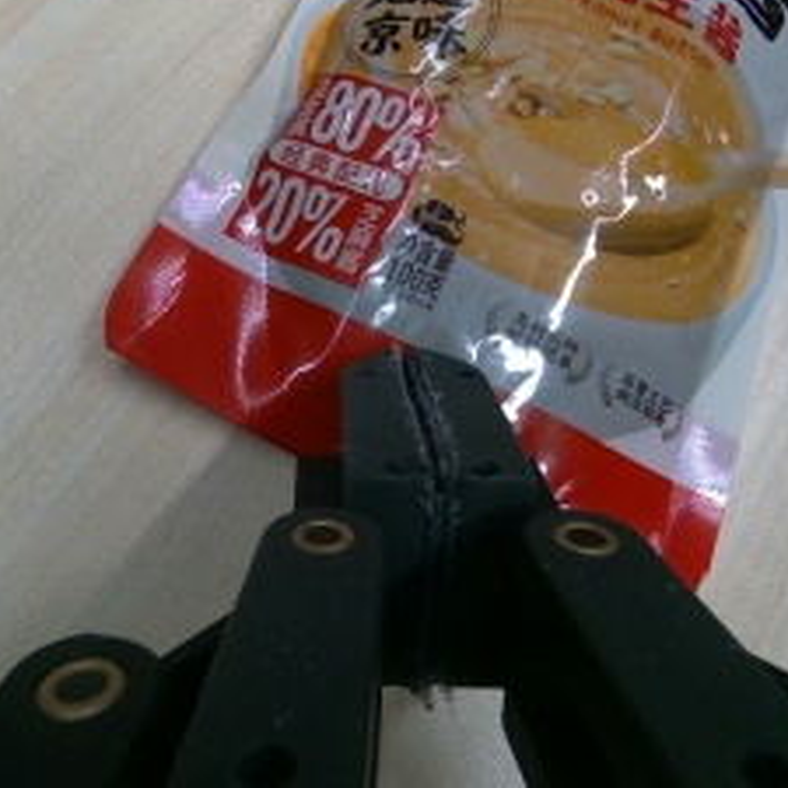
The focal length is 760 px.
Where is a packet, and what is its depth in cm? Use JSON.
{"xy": [495, 183], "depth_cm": 11.2}
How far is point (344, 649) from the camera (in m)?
0.056
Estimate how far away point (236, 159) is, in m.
0.120
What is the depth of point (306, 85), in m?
0.121
